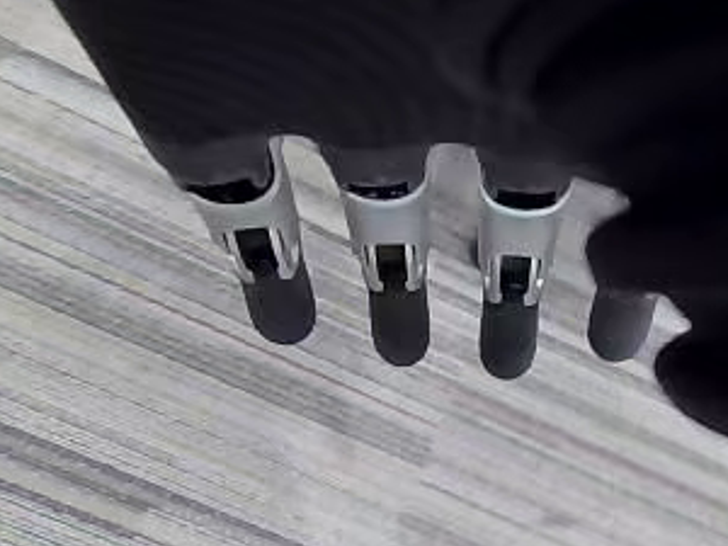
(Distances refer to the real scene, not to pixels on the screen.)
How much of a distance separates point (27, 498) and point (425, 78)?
56.9cm

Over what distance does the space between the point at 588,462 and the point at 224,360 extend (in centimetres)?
31.7

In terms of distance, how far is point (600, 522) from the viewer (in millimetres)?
585

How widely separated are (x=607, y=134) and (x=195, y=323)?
581 mm

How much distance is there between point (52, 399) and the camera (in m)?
0.59

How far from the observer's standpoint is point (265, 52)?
90mm

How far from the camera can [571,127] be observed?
72 mm

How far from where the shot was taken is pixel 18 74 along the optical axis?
2.312ft

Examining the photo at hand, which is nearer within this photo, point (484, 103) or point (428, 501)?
point (484, 103)

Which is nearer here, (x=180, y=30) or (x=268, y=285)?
(x=180, y=30)

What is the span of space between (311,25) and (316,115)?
1.5cm

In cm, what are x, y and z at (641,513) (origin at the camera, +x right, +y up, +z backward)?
(23.9, -20.5, -59.1)

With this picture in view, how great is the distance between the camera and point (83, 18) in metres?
0.09

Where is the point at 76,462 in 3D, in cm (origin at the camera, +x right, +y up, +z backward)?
(-21.2, -14.4, -57.5)

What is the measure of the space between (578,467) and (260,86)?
1.889ft

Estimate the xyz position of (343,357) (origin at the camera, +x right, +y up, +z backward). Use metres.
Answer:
(-0.017, -0.072, -0.626)

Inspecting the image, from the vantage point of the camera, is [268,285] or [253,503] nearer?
[268,285]

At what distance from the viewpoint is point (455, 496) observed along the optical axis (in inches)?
23.05

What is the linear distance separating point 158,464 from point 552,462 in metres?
0.32

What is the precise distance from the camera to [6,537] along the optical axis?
0.55 m

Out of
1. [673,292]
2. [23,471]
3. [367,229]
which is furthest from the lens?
[23,471]

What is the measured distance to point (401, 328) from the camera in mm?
193

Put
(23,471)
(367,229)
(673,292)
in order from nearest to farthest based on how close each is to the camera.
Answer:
(673,292) → (367,229) → (23,471)
